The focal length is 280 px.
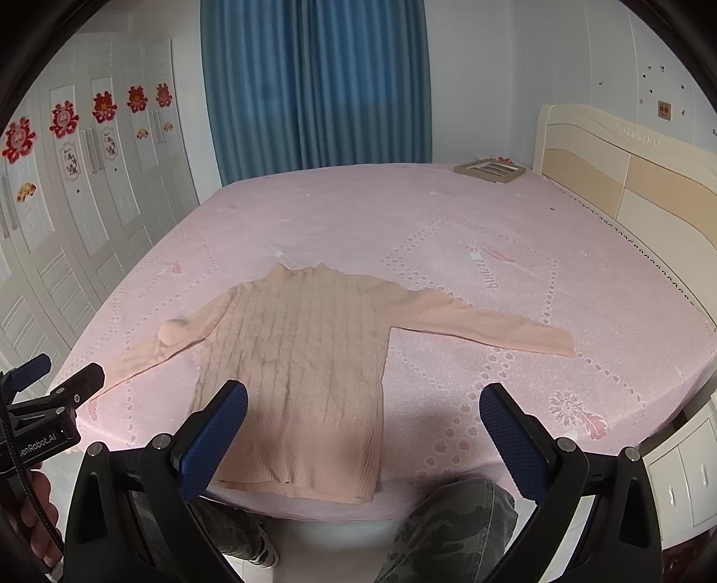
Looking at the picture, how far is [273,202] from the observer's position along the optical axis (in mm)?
1153

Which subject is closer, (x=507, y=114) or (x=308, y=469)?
(x=308, y=469)

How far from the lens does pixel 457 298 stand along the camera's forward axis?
1.864 feet

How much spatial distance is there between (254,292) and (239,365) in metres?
0.222

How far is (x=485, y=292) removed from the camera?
59.1cm

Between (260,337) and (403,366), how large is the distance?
0.274 metres

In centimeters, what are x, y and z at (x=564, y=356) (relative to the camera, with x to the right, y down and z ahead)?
(38.8, 9.7, 42.8)

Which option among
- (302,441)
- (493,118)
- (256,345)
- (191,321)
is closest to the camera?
(302,441)

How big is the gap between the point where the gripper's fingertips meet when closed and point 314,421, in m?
0.281

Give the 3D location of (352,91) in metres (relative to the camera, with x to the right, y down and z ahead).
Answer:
(-0.083, -1.693, 1.710)

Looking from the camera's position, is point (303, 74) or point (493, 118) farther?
point (493, 118)

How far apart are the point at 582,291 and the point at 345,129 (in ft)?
6.842

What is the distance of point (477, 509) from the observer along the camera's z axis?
251mm

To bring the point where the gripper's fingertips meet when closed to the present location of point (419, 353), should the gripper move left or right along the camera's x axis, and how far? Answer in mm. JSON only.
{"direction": "right", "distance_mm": 97}

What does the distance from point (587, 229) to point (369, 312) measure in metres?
1.054

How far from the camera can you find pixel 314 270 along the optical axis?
0.667 metres

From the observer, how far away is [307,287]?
62.3 cm

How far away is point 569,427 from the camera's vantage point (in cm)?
32.1

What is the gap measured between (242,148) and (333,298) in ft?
7.156

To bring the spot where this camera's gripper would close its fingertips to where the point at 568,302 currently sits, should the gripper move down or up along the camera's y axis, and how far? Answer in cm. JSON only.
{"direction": "up", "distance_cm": 4.6}

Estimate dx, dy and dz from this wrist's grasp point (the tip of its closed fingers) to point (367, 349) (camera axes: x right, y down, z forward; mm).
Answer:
(6, 37, 348)

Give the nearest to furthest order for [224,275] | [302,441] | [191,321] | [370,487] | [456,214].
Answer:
[370,487]
[302,441]
[191,321]
[224,275]
[456,214]

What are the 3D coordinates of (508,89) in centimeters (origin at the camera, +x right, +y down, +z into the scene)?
(126.1, -188.4, 159.6)

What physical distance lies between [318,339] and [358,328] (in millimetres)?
77

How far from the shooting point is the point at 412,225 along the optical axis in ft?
2.824

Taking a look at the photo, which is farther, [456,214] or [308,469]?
[456,214]

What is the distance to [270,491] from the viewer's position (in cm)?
30.3
